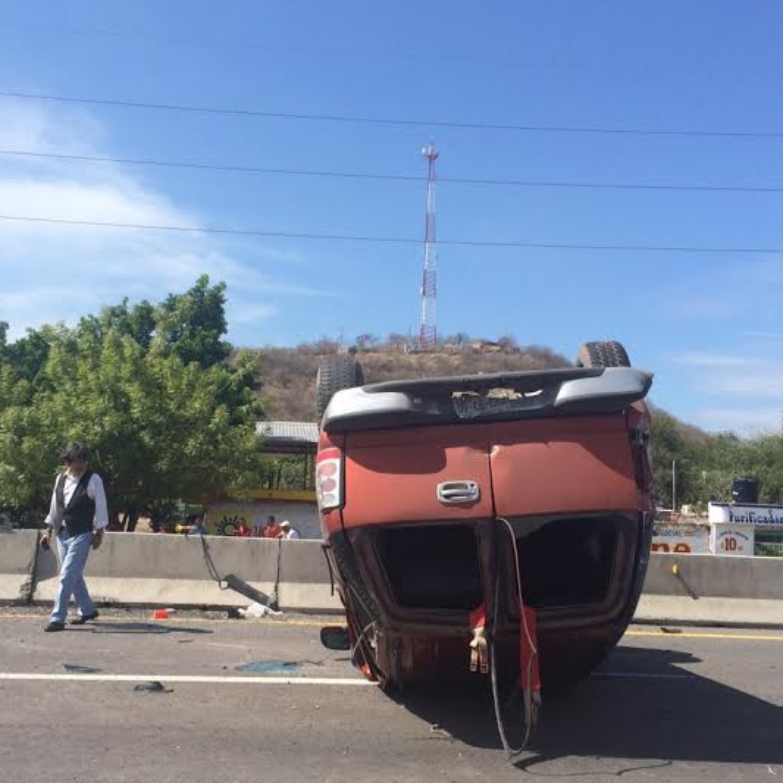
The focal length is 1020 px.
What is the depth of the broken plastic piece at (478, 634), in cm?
528.9
